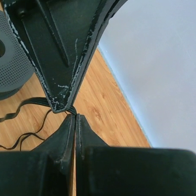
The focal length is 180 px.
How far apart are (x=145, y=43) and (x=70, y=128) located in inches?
21.27

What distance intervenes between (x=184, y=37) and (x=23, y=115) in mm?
469

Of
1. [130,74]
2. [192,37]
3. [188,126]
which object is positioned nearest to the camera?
[192,37]

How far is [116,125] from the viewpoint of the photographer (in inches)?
23.85

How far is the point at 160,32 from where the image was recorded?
1.820 ft

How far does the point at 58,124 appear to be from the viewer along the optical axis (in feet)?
1.552

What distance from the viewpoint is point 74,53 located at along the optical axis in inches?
4.91

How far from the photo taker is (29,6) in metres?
0.117

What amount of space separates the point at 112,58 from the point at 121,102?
0.540 ft

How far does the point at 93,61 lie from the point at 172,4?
0.888 feet

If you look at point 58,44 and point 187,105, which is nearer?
point 58,44

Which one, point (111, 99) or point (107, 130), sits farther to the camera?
point (111, 99)

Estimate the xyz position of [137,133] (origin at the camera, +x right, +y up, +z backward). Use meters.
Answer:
(0.136, -0.123, -0.663)

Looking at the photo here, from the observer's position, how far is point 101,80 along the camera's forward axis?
62.8 cm

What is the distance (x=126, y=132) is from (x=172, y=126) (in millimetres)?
152

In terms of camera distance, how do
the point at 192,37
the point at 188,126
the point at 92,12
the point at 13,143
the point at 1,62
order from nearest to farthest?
the point at 92,12 → the point at 1,62 → the point at 13,143 → the point at 192,37 → the point at 188,126

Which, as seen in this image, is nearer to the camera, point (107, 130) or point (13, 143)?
point (13, 143)

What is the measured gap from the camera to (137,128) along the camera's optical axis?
67.1 centimetres

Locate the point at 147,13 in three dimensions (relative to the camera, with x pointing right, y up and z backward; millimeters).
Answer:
(143, 247, -556)

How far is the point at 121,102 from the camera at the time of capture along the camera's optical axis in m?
0.661

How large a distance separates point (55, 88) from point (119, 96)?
1.777 feet

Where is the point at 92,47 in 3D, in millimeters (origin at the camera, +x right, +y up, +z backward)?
(-4, 34, -127)

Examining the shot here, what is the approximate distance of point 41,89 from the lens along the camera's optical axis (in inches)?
18.56
